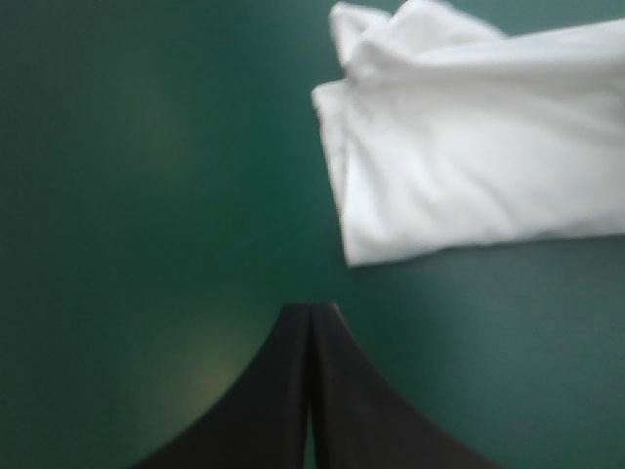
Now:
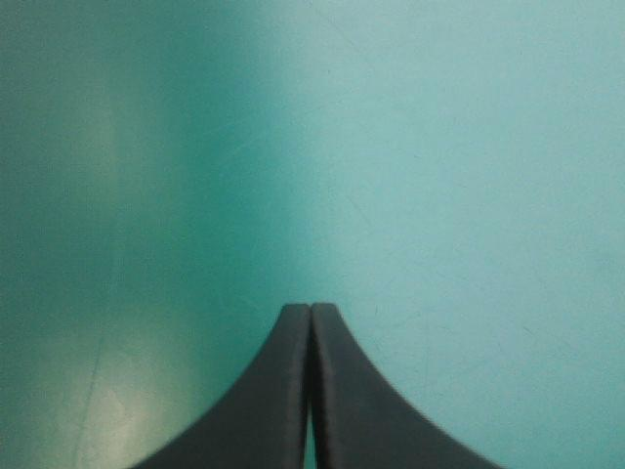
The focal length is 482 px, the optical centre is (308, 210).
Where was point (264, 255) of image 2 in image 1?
hidden
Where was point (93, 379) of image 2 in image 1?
out of view
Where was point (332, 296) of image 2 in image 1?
hidden
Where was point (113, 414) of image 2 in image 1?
out of view
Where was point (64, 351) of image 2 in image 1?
out of view
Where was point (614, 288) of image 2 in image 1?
out of view
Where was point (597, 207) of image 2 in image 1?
out of view
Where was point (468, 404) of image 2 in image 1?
out of view
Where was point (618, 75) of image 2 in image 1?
out of view
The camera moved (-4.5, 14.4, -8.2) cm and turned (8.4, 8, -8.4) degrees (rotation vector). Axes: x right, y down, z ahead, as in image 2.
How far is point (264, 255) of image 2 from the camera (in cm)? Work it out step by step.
In image 1: hidden, so can't triangulate
Estimated depth ~ 39.6 cm
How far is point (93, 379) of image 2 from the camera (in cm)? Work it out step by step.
In image 1: out of view, so can't triangulate
Estimated depth ~ 37.2 cm
